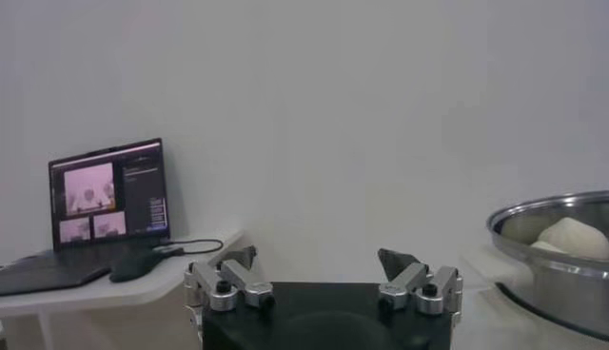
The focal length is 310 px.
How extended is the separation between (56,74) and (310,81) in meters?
0.748

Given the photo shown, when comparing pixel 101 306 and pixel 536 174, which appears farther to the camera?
pixel 536 174

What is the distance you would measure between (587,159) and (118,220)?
1.083m

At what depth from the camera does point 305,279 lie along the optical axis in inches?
30.24

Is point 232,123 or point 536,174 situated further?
point 232,123

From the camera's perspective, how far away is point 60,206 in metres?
0.864

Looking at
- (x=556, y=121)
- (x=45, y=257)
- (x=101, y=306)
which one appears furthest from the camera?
(x=45, y=257)

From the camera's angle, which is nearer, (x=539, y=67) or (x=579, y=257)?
(x=579, y=257)

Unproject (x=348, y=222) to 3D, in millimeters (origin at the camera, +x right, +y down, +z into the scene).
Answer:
(100, 107, 738)

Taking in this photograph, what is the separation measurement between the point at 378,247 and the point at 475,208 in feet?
0.745

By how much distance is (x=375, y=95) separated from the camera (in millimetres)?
709

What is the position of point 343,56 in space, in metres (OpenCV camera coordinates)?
(0.087, -0.276, 0.720)

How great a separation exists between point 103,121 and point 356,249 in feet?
2.527

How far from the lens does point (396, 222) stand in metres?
0.713

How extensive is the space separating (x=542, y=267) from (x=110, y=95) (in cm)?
100.1

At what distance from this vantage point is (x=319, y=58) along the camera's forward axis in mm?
731

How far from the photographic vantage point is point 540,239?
0.453 m

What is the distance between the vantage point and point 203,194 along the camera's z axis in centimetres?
81.5

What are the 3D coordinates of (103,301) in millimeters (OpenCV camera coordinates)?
(-302, 186, 461)

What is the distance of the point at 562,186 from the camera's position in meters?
0.632

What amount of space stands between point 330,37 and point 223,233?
1.757 ft

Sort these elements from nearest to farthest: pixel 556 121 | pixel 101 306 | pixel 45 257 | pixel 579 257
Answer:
pixel 579 257 < pixel 101 306 < pixel 556 121 < pixel 45 257

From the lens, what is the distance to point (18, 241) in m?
0.957
